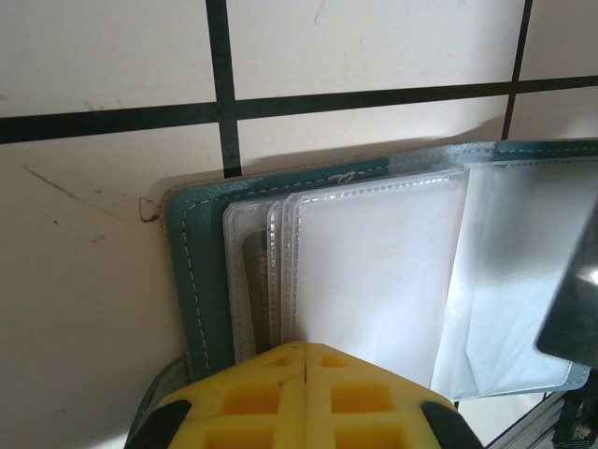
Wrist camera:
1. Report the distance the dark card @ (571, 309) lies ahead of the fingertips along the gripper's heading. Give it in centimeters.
Roughly 4.5cm.
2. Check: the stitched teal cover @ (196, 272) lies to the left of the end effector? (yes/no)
yes
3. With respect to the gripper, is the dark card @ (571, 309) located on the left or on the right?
The answer is right.
